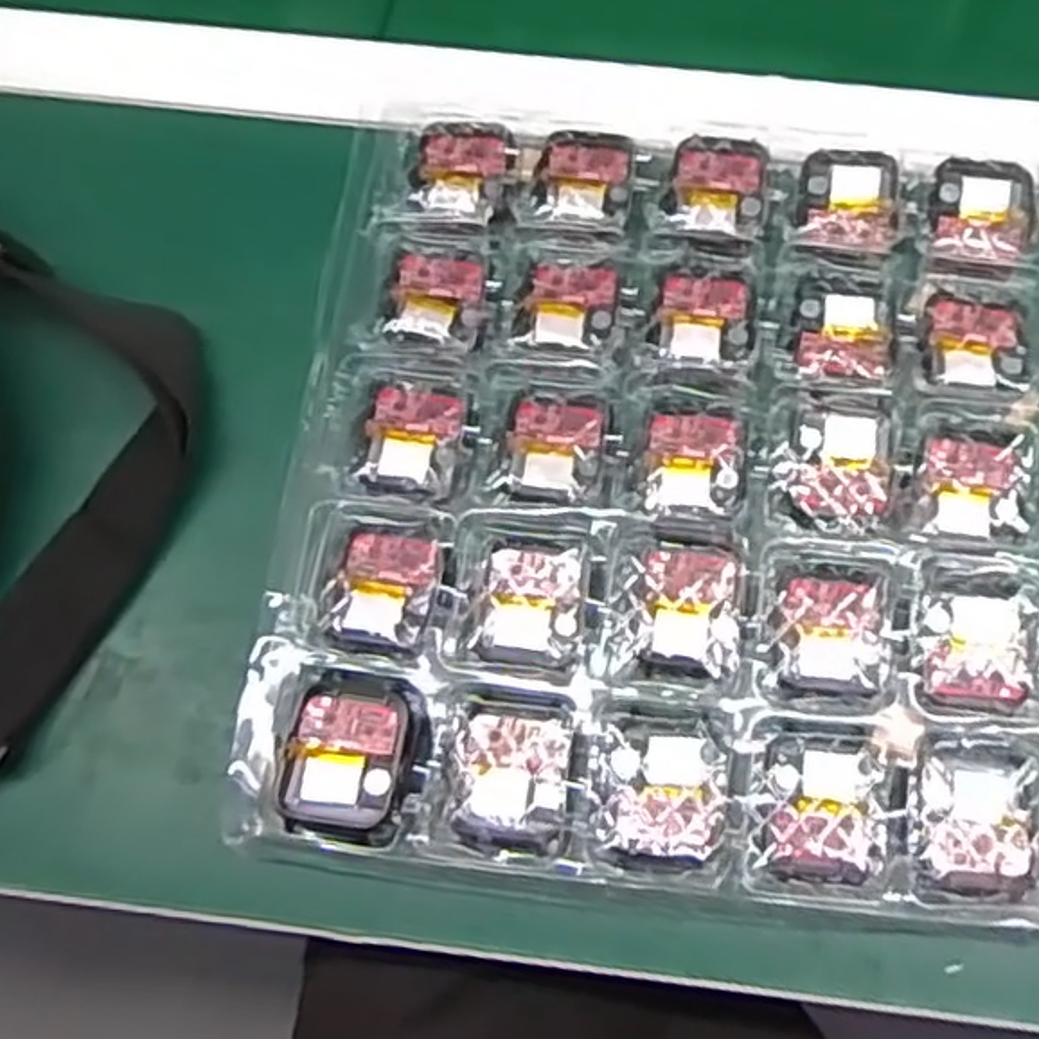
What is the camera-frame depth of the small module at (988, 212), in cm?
38.5
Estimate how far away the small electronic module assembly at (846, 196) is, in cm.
38.7
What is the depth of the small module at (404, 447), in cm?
35.7
